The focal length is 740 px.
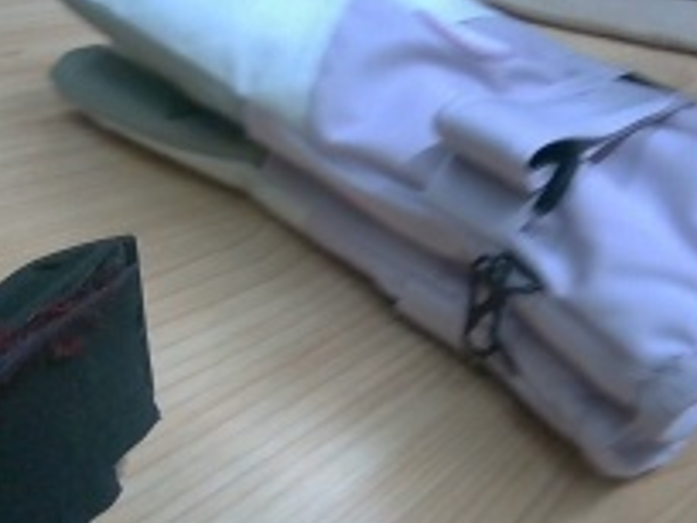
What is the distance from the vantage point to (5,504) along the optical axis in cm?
6.8

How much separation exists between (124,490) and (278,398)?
4.1cm

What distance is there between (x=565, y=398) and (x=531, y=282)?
1.21 inches

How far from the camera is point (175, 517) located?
0.512 feet

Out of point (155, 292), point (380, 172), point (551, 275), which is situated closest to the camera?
point (551, 275)

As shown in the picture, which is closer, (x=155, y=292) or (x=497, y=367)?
(x=497, y=367)

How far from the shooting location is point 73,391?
0.253 ft

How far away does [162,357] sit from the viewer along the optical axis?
0.19 m

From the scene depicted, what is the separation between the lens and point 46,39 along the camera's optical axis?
1.073 ft

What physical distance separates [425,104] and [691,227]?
0.229 feet

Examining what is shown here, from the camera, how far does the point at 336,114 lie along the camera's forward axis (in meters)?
0.18

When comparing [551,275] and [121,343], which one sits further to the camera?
[551,275]

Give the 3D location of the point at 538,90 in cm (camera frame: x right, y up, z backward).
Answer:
(4.9, 4.4, -18.6)

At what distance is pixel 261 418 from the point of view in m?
0.18

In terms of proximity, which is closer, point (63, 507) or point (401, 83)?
point (63, 507)

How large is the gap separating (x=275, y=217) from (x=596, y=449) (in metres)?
0.13

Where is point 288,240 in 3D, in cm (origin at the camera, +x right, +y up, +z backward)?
(-1.8, 0.7, -23.4)

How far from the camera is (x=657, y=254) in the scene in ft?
0.48

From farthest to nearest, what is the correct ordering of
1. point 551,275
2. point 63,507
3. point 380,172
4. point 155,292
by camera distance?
point 155,292, point 380,172, point 551,275, point 63,507

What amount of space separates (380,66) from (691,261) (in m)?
0.09

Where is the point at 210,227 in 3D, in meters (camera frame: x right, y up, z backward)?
(-0.042, 0.011, -0.235)

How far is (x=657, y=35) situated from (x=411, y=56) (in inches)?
11.39

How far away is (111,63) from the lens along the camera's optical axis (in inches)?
10.52
